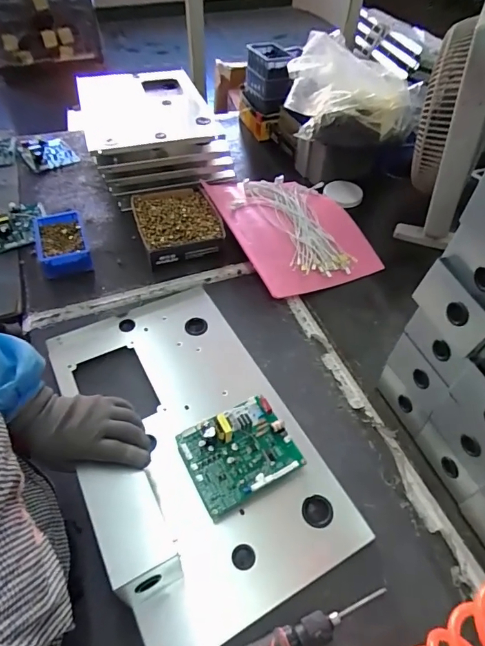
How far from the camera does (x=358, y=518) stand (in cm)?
55.7

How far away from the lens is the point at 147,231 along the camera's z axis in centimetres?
94.7

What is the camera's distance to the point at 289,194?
3.210 ft

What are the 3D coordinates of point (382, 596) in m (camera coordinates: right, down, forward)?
(0.168, 0.328, 0.506)

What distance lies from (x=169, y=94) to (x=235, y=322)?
905mm

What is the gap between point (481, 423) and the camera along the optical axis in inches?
21.28

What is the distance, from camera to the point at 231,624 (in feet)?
1.63

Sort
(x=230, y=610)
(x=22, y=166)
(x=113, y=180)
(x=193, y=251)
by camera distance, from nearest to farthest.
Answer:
(x=230, y=610)
(x=193, y=251)
(x=113, y=180)
(x=22, y=166)

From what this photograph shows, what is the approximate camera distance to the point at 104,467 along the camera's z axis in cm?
50.3

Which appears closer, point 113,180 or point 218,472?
point 218,472

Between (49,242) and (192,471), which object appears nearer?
(192,471)

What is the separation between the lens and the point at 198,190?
40.12 inches

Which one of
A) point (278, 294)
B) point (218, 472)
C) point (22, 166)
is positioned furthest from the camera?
point (22, 166)

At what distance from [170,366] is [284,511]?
0.986ft

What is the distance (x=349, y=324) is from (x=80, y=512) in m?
0.55

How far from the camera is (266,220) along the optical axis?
3.040ft

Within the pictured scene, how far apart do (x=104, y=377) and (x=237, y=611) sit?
0.41m

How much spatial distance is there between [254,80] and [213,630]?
1288mm

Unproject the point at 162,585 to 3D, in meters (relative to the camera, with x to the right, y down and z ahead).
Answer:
(-0.096, 0.315, 0.505)

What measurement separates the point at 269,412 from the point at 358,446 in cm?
14.6

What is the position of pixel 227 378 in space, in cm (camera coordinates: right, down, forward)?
(-2.5, 9.3, 71.1)

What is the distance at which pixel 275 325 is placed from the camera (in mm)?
806

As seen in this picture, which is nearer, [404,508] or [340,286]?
[404,508]
